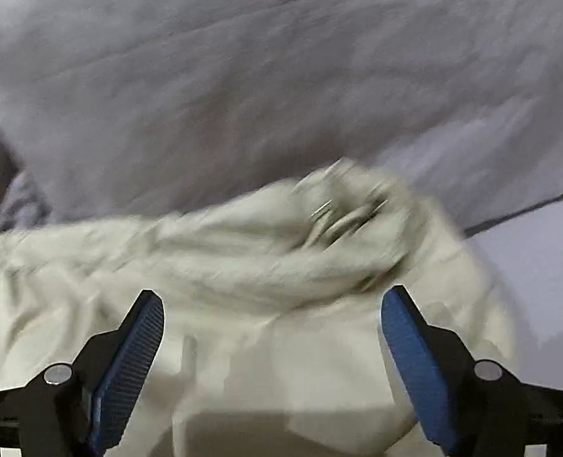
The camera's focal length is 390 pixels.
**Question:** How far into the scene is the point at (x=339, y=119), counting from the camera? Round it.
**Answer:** About 23 centimetres from the camera.

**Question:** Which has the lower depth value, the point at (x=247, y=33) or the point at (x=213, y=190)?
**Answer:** That would be the point at (x=247, y=33).

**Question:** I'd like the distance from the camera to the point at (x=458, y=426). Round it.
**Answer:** I'd say 7 centimetres.

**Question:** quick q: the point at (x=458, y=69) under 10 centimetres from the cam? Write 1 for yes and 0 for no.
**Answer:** 0

